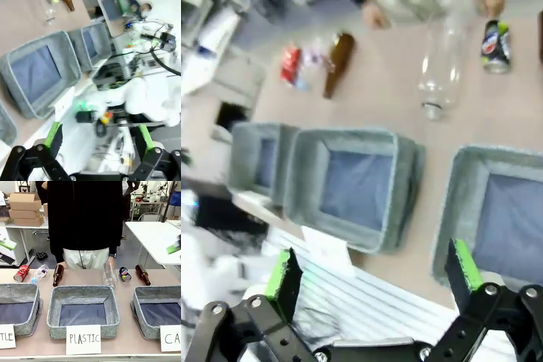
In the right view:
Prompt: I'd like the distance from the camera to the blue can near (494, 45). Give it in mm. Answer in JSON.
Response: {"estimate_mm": 421}

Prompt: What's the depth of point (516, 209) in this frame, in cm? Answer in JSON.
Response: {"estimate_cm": 40.2}

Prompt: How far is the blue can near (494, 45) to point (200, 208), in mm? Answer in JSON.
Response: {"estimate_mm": 1742}

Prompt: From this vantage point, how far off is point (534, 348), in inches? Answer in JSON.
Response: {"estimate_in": 2.7}

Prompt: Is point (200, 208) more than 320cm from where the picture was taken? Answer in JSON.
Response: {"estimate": false}

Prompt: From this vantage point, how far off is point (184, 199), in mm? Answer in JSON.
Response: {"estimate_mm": 1601}

